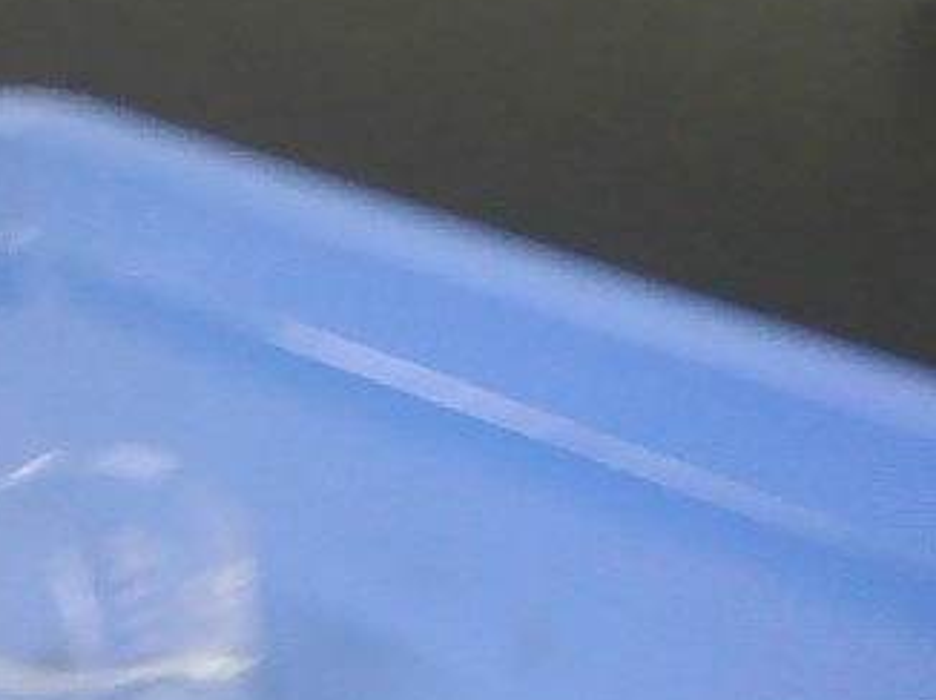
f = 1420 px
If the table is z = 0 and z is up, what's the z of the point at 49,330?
Its height is 0.0 centimetres.
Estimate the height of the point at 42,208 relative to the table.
It's 1.8 centimetres up.
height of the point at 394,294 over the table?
Its height is 2.5 centimetres.
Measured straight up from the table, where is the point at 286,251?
It's 2.7 centimetres up.
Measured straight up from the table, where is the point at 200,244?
Its height is 2.2 centimetres.
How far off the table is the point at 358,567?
Its height is 0.0 centimetres.
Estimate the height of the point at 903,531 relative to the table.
Its height is 1.5 centimetres.
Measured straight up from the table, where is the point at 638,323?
It's 3.3 centimetres up.
